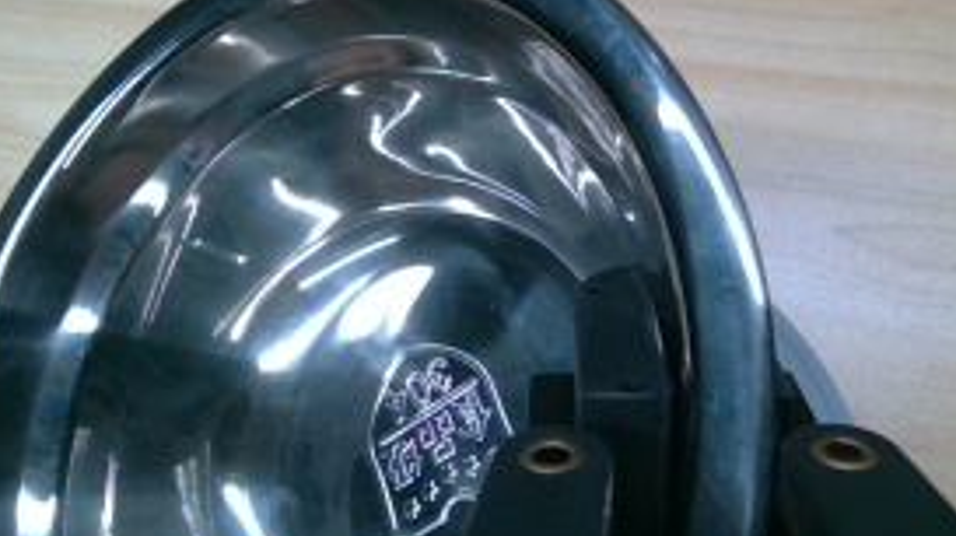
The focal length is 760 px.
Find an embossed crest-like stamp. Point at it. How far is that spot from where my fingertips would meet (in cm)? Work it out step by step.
Where the fingertips would meet: at (647, 320), depth ≈ 11.2 cm
Embossed crest-like stamp: at (442, 425), depth ≈ 15.7 cm
Ahead = object depth − fingertip depth = 15.7 − 11.2 = 4.5 cm
Right of the fingertips ≈ -3.8 cm
Down from the fingertips ≈ 2.4 cm
Total distance = √(ahead² + right² + down²) = √(4.5² + (-3.8)² + 2.4²) = 6.4 cm
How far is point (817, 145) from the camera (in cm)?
20.7
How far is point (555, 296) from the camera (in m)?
0.15
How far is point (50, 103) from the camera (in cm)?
23.1
